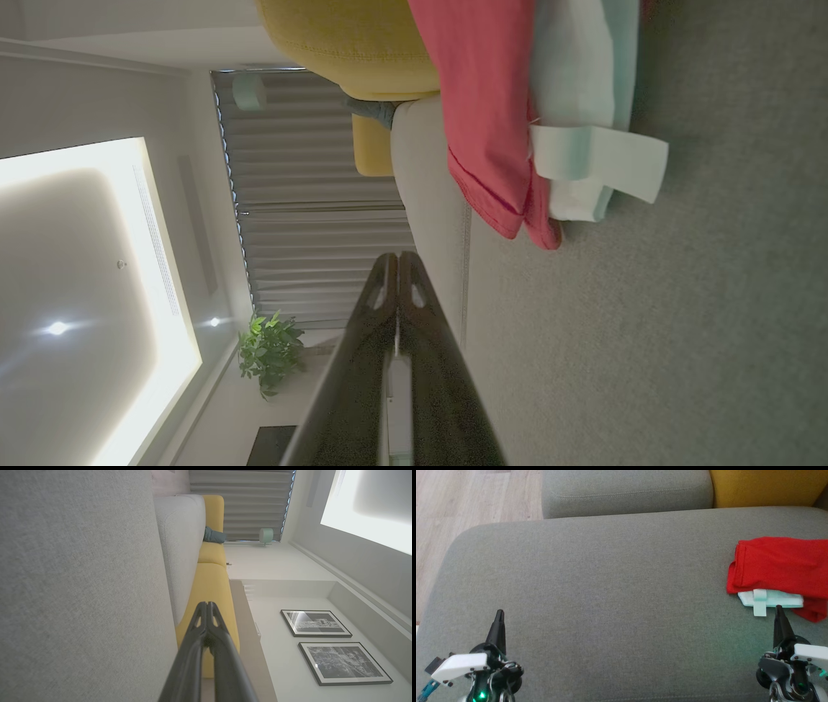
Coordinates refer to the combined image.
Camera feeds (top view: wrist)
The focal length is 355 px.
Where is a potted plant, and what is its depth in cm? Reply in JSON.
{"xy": [266, 350], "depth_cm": 352.4}
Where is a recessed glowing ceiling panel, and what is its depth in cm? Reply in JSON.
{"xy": [56, 256], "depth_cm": 215.1}
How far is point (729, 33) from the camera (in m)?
0.111
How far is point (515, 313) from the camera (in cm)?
28.4
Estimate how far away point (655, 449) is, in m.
0.150
